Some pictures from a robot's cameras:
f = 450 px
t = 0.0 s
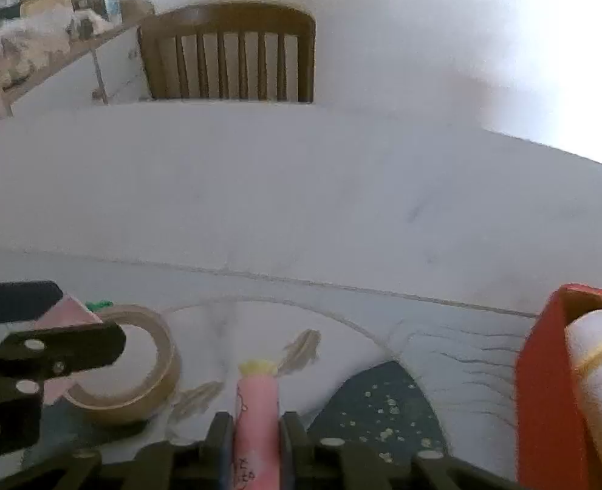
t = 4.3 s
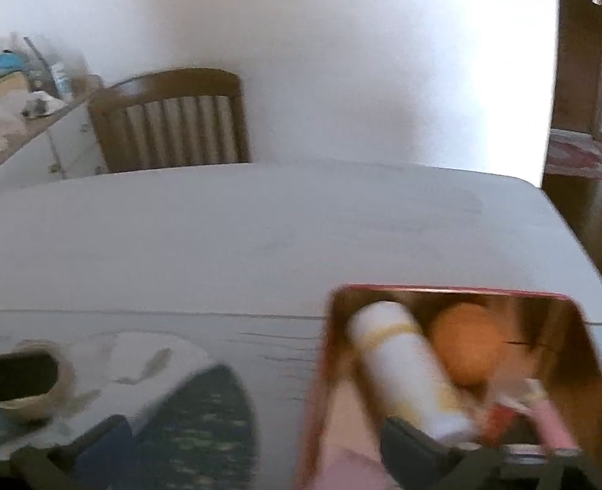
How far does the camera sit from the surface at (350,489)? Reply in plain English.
About 22.9 cm from the camera.

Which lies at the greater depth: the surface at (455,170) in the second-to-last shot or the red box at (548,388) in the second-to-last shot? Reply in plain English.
the surface at (455,170) in the second-to-last shot

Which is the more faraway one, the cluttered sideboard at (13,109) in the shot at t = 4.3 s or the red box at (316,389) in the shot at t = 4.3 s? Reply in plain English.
The cluttered sideboard is further.

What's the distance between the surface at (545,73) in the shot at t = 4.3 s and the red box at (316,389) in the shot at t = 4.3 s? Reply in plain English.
120.0 cm

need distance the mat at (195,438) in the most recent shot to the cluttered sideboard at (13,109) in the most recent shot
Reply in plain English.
Around 99.9 cm, point to point.

